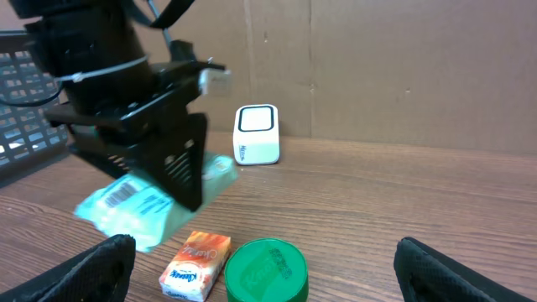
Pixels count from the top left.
Operator: Gripper needs to go left or right to reach the teal packet @ (129, 208)?
Robot: left
Operator: How far off are the gripper fingertips from the barcode @ (122, 194) (cm)?
Robot: 14.5
Operator: What's the camera's distance to the teal packet @ (129, 208) (cm)?
Robot: 19.0
